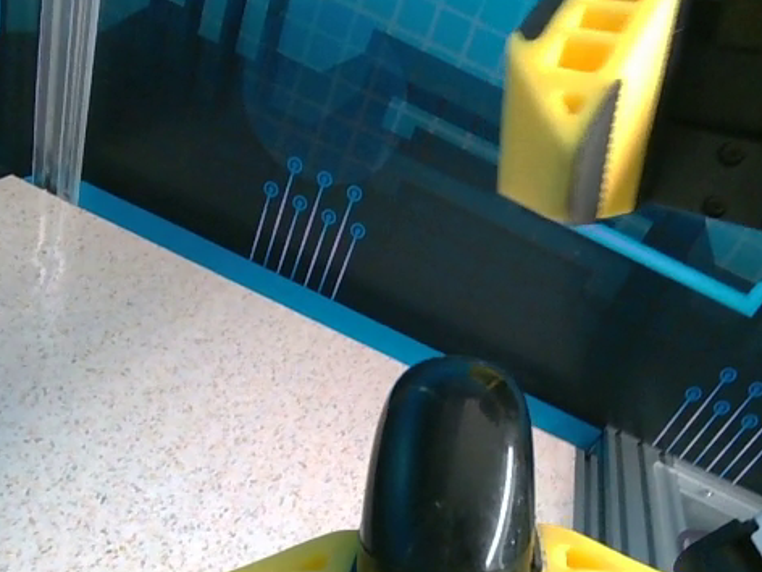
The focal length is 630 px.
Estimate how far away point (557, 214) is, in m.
0.117
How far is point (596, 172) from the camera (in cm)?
11.9
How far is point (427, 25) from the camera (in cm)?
60.6
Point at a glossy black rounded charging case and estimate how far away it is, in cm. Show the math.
Position in the image: (451, 516)
Endpoints: (359, 540), (536, 540)
Size in pixels = 536 - 359 = 177 px
Physical size ≈ 2.0 cm
Distance = focal length × physical size / size in pixels = 630 × 2.0 / 177 = 7.1 cm
